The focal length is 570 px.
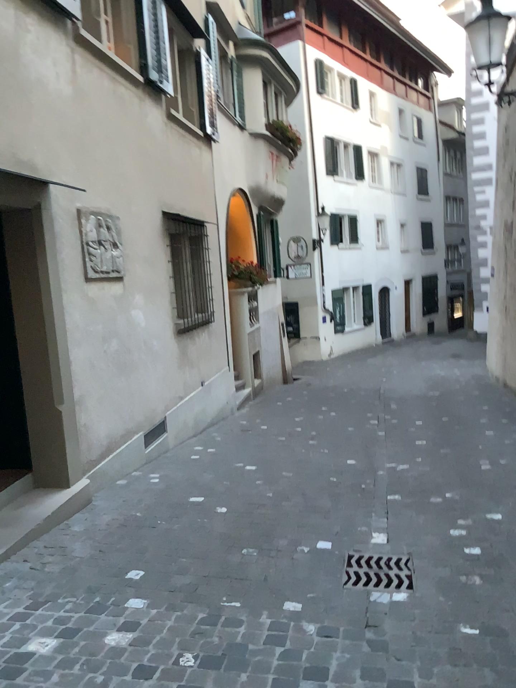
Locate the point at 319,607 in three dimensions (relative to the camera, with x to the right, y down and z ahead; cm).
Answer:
(30, 130, 272)

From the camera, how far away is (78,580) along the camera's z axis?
10.0 ft

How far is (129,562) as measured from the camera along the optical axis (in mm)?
3305

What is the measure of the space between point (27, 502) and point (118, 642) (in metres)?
2.07

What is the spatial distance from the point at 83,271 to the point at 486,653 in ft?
12.8

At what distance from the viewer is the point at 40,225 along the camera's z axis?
4.18 metres

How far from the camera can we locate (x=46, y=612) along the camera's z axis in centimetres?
270

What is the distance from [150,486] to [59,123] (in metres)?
3.06

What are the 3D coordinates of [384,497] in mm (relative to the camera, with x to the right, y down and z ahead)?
(989, 1247, 4410)

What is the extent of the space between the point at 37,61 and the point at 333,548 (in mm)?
4049

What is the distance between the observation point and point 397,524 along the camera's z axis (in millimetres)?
3867

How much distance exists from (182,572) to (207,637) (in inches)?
28.5

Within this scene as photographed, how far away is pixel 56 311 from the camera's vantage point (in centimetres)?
431

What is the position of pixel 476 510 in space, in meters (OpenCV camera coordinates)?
(1.52, 1.21, 3.95)

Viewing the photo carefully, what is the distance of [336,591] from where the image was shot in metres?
2.90

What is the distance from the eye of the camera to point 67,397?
14.5 feet

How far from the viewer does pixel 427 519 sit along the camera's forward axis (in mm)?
3916
